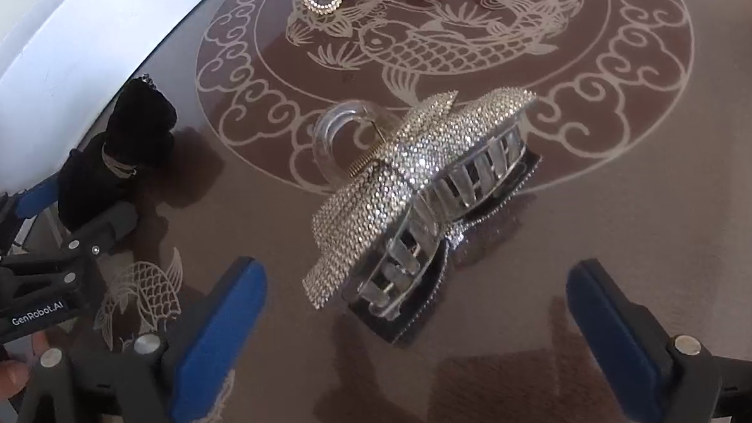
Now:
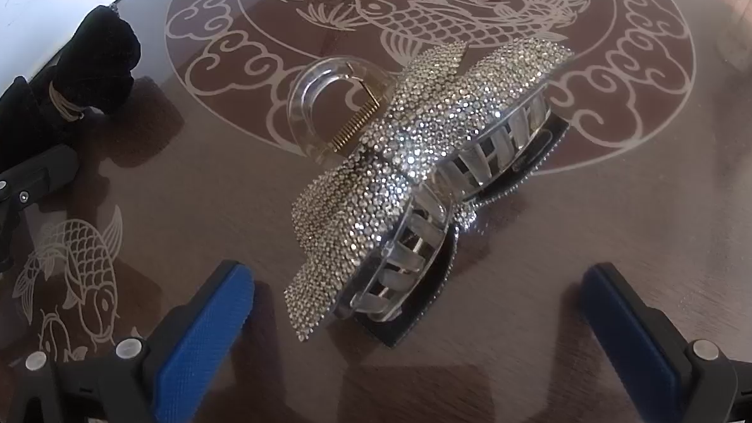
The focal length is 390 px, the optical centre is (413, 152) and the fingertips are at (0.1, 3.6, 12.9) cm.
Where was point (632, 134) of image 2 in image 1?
[619, 141]
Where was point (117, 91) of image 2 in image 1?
[161, 151]
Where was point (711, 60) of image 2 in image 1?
[711, 44]
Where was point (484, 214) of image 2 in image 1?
[471, 232]
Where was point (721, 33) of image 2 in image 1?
[725, 10]
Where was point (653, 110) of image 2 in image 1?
[643, 113]
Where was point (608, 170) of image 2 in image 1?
[590, 182]
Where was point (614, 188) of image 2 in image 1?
[597, 198]
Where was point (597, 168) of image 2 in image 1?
[580, 181]
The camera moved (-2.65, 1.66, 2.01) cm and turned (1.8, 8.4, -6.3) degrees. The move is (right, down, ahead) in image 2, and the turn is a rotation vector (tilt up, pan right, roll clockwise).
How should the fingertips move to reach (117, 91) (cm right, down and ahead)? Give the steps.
In image 1: (161, 151)
Lens distortion: too large to triangulate
Depth by eye ≈ 14.6 cm
Right of the camera ≈ -14.2 cm
Down from the camera ≈ -2.9 cm
From the fingertips = (right, down, depth) - fingertips = (-14.2, -2.9, 14.6) - (0.1, 3.6, 12.9) = (-14.3, -6.5, 1.7) cm
Is that point where the fingertips would close? no
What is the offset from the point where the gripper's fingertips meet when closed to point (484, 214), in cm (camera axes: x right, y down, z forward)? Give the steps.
In image 1: (471, 232)
Lens distortion: small
Corrected for the turn = (471, 232) rotated by (-1.8, -8.4, 6.3) degrees = (404, 247)
Shift in x = 404 - 484 = -80 px
Pixels from centre = 404 - 413 = -9 px
Depth = (focal length · move right - pixels from centre · move ahead) / shift = (390 · (-2.65) - (-9) · 2.01) / (-80) = (-1033.5 - (-18.09)) / (-80) = -1015.41 / (-80) = 12.7 cm
Right of the camera = (x - centre x) · depth / focal length = (484 - 413) · 12.7 / 390 = 2.3 cm
Down from the camera = (y - centre y) · depth / focal length = (214 - 152) · 12.7 / 390 = 2.0 cm
From the fingertips = (right, down, depth) - fingertips = (2.3, 2.0, 12.7) - (0.1, 3.6, 12.9) = (2.2, -1.6, -0.2) cm
Is that point where the fingertips would close? maybe
